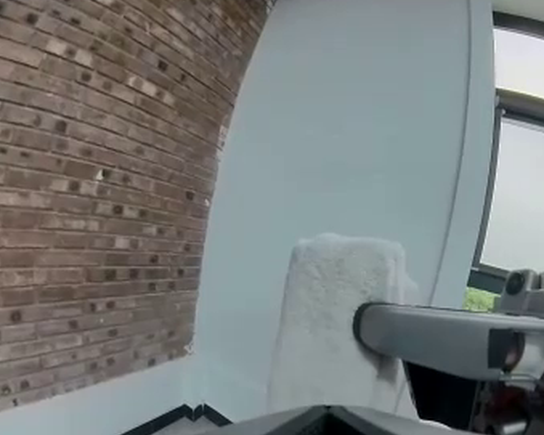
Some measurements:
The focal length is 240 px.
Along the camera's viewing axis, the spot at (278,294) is ninety-five centimetres out.
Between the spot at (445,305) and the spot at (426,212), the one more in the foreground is the spot at (445,305).
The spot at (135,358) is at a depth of ninety-three centimetres.
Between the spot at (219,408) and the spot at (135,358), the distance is fifty-one centimetres.
